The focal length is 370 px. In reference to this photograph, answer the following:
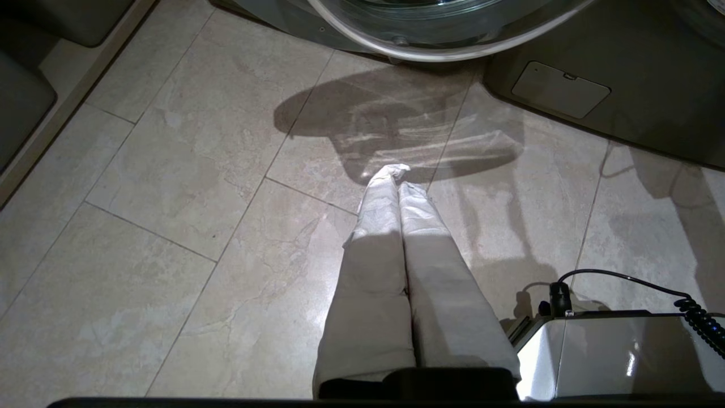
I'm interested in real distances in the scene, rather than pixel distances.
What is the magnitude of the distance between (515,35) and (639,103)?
497mm

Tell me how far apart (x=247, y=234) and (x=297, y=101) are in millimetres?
327

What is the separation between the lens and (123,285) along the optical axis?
2.396 feet

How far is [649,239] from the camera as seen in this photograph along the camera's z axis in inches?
29.14

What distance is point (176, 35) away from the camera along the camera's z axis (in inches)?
35.81

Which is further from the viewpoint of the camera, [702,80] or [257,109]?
[257,109]

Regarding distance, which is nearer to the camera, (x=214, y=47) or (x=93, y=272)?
(x=93, y=272)

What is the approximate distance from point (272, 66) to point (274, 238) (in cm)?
42.3

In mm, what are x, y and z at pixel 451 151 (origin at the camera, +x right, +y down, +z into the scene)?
(195, -120, 808)

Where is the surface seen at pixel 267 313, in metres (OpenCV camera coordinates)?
(-0.185, 0.207, 0.710)

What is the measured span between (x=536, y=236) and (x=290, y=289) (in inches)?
20.02

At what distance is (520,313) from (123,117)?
3.149 feet

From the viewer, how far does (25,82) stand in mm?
716

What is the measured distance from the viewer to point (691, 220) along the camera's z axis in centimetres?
75.1

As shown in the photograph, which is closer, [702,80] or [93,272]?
[702,80]

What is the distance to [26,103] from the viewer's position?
29.00 inches

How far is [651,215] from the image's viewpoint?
75.6 cm

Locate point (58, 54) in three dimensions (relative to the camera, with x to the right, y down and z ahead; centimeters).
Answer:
(-70.6, -35.1, 84.4)

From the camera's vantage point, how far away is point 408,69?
0.874 metres

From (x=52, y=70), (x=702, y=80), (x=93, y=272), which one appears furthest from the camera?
(x=52, y=70)

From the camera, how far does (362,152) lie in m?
0.809

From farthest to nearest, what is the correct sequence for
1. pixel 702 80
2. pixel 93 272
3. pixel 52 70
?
pixel 52 70
pixel 93 272
pixel 702 80

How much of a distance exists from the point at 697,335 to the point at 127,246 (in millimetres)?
960
